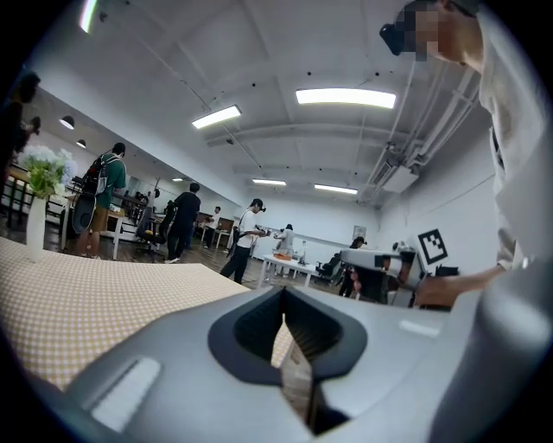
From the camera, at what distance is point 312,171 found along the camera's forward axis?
3.869 m

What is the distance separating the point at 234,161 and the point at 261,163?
1.077 meters

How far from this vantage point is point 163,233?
209.3 centimetres

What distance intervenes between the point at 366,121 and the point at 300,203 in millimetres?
3486

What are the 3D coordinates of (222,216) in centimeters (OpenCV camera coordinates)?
(-249.3, -16.4, 548.2)

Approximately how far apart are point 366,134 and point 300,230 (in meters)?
3.608

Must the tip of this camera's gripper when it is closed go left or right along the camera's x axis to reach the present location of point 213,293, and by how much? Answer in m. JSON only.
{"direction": "left", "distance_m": 0.324}

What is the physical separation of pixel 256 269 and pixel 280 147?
3.576 meters

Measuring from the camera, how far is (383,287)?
175 mm

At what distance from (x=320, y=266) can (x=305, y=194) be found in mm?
2755

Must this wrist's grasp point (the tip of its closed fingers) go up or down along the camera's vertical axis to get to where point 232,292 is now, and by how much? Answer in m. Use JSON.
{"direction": "down", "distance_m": 0.334}

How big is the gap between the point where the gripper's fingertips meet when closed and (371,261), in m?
0.157

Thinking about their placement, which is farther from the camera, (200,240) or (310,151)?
(200,240)

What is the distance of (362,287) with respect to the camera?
0.672 feet

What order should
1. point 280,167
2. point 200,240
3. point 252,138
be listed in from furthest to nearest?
point 200,240, point 280,167, point 252,138

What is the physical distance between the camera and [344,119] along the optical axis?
2.013 meters

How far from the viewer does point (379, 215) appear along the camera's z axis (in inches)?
161.18

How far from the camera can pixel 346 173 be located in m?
3.527

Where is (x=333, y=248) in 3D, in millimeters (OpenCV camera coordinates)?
(1934, 1013, 4402)

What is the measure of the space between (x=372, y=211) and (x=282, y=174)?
11.598 feet

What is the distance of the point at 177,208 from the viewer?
2.354 metres

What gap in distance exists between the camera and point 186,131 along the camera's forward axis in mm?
2721

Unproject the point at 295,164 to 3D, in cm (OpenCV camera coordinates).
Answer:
(50.5, -174.6, 388.1)

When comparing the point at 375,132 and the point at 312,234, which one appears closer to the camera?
the point at 375,132

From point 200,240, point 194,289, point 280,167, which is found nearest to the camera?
point 194,289

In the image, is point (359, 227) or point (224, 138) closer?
point (224, 138)

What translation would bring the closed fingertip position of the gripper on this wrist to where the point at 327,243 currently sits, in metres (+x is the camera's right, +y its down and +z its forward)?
(1.753, 0.779, 4.373)
